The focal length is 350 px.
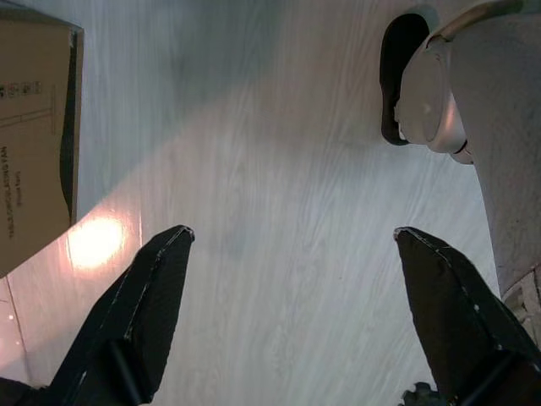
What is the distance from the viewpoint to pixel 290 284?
2.417 ft

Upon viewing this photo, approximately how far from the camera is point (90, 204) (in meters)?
0.697

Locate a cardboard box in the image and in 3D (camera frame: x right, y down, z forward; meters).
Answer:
(34, 128), at (-0.368, -0.112, 0.519)

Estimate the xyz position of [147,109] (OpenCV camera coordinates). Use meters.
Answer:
(-0.220, -0.159, 0.592)

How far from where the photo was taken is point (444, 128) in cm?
23.2

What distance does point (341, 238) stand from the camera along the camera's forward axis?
26.45 inches

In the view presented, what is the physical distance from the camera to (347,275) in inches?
28.06

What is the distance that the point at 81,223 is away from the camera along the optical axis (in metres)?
0.719

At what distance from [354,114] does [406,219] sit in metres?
0.226

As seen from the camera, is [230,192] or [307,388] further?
[307,388]

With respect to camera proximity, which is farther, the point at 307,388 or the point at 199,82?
the point at 307,388

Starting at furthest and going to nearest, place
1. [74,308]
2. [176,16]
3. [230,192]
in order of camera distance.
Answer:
[74,308], [230,192], [176,16]

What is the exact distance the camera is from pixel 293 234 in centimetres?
68.0

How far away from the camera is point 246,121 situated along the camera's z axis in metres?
0.589

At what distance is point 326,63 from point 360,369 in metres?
0.704

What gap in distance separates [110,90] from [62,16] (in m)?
0.126

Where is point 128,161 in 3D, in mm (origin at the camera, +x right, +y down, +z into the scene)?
(-277, -76, 645)

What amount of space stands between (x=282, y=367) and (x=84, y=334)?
88.0cm
